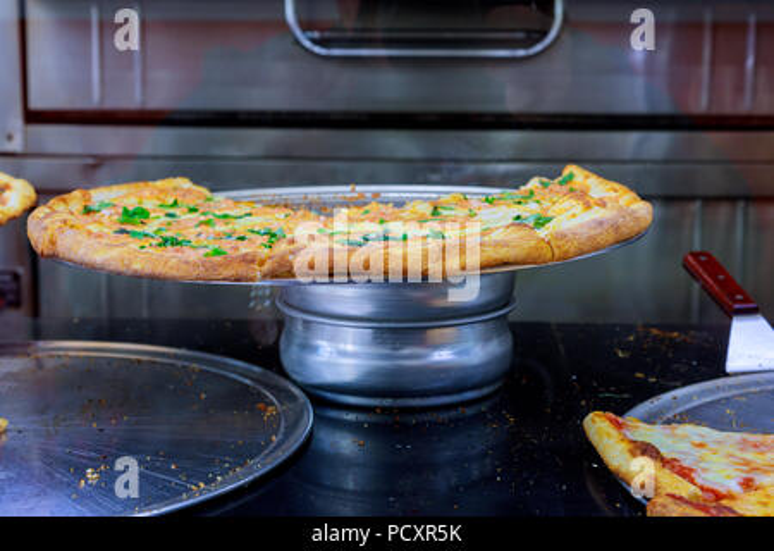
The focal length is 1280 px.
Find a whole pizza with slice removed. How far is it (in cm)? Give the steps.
Position in the image: (332, 238)
Edges: (28, 233), (647, 222)
Apparent span = sqrt((647 - 28)^2 + (233 - 222)^2) = 619 px
Physical span: about 45.0 cm
Distance from the camera = focal length * physical span / apparent span = 1280 * 45.0 / 619 = 93.1 cm
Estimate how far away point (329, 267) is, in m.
0.804
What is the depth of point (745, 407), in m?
0.825
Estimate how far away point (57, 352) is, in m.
0.950
